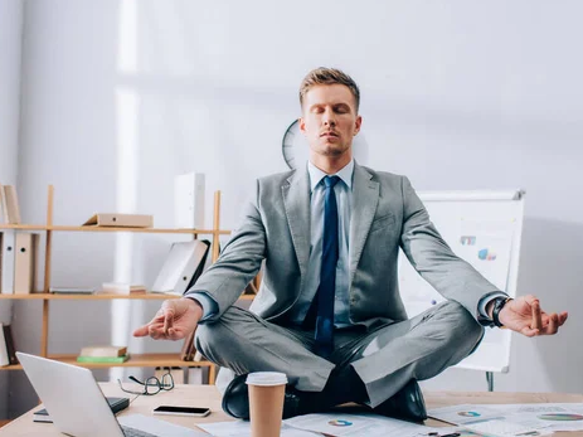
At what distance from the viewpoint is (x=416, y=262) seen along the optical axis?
188 centimetres

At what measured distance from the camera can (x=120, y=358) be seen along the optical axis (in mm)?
2896

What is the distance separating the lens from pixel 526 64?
3.22 metres

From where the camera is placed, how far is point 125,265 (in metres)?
3.22

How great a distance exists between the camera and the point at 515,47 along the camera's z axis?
323 centimetres

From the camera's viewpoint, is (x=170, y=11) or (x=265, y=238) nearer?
(x=265, y=238)

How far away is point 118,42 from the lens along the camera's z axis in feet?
10.8

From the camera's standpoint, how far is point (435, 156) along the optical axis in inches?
127

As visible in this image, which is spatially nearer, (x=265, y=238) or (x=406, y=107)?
(x=265, y=238)

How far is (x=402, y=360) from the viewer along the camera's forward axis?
158cm

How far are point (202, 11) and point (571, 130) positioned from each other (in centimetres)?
190

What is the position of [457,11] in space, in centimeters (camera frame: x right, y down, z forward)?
(82, -102, 326)

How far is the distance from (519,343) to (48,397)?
93.5 inches

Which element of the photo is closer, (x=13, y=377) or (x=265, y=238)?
(x=265, y=238)

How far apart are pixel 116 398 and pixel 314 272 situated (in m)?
0.63

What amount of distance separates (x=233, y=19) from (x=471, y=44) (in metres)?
1.18

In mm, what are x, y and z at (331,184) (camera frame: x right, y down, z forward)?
(121, -102, 1987)

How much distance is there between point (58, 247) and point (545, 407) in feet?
7.71

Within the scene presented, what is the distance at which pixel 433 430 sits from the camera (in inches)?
56.2

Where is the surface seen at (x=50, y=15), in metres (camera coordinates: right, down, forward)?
(-1.17, -0.99, 3.29)

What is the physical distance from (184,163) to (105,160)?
0.38 m
